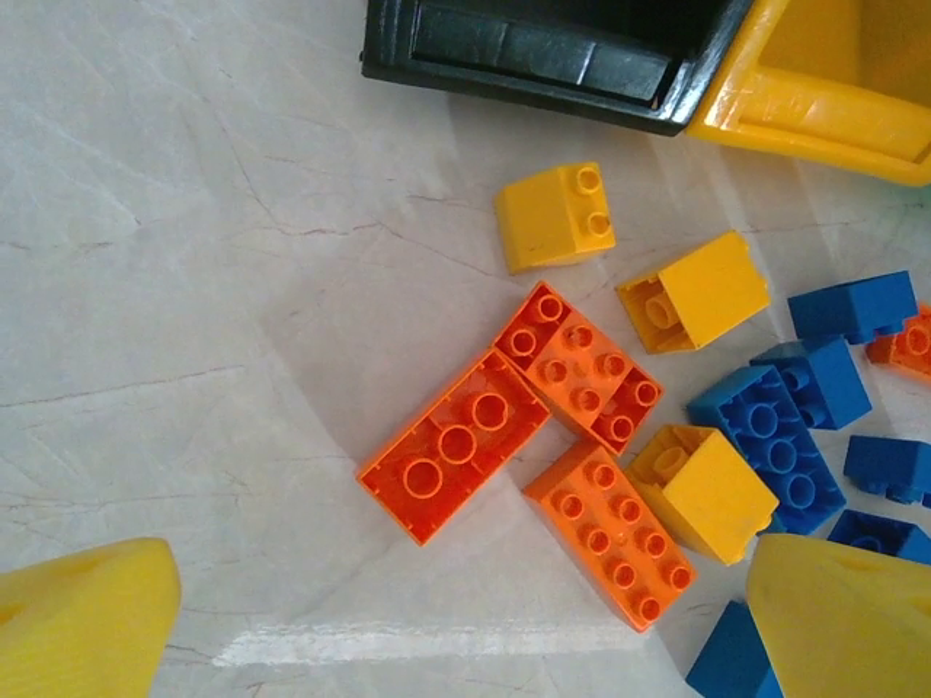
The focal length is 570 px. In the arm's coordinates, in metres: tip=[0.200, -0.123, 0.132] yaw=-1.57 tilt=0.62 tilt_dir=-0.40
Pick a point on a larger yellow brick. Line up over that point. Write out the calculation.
Larger yellow brick: pixel (554, 218)
Where the gripper would land: (382, 491)
Offset right in the picture ≈ 0.060 m
Offset up in the picture ≈ 0.093 m
Picture right, in the arm's axes = (cos(yaw), sin(yaw)) = (cos(-1.57), sin(-1.57)) = (0.001, -1.000)
Picture up, in the arm's axes = (-sin(yaw), cos(yaw)) = (1.000, 0.001)
Move = offset right × picture right + offset up × picture up = 0.060 × (0.001, -1.000) + 0.093 × (1.000, 0.001) = (0.093, -0.060) m
Target = tip + move = (0.200, -0.123) + (0.093, -0.060) = (0.293, -0.183) m
Distance to move = √(0.093² + (-0.060)²) = 0.111 m
Lined up before the move (within 0.02 m)? 0.111 ≥ 0.02, so no
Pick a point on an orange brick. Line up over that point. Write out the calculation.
Orange brick: pixel (597, 512)
Where the gripper would land: (382, 491)
Offset right in the picture ≈ 0.078 m
Offset up in the picture ≈ -0.011 m
Picture right, in the arm's axes = (cos(yaw), sin(yaw)) = (cos(-1.57), sin(-1.57)) = (0.001, -1.000)
Picture up, in the arm's axes = (-sin(yaw), cos(yaw)) = (1.000, 0.001)
Move = offset right × picture right + offset up × picture up = 0.078 × (0.001, -1.000) + (-0.011) × (1.000, 0.001) = (-0.011, -0.078) m
Target = tip + move = (0.200, -0.123) + (-0.011, -0.078) = (0.189, -0.201) m
Distance to move = √((-0.011)² + (-0.078)²) = 0.079 m
Lined up before the move (within 0.02 m)? 0.079 ≥ 0.02, so no
